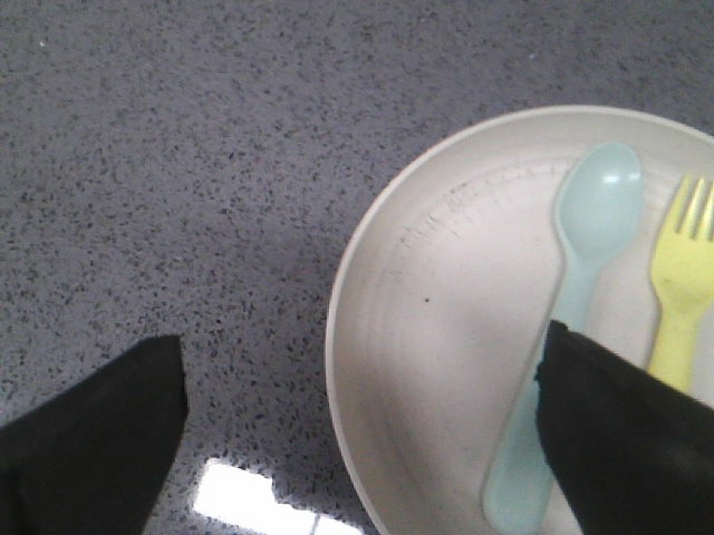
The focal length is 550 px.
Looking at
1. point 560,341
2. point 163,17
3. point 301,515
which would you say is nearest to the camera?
point 560,341

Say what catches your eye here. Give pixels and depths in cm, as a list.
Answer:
- pale blue spoon (580, 290): 22.4 cm
- cream-white plate (446, 336): 23.0 cm
- yellow fork (681, 280): 22.4 cm

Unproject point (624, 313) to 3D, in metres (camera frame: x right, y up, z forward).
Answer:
(0.110, -0.028, 0.229)

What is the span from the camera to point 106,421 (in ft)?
0.280

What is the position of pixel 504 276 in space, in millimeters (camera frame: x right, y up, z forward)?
(63, -14, 237)

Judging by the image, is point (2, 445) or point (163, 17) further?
point (163, 17)

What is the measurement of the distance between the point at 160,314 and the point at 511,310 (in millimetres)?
151

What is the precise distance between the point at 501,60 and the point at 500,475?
0.619 ft

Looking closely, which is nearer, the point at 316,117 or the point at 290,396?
the point at 290,396

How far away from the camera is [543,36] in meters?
0.274

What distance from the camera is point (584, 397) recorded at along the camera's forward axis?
0.315ft

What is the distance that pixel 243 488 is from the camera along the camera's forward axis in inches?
8.53

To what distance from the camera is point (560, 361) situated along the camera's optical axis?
104 millimetres

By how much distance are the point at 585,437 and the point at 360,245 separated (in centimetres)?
13.3

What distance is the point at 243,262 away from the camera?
246mm

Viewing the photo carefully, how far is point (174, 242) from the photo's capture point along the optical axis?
9.86 inches

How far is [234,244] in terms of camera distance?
0.249 meters

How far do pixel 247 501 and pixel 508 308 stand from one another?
0.130m
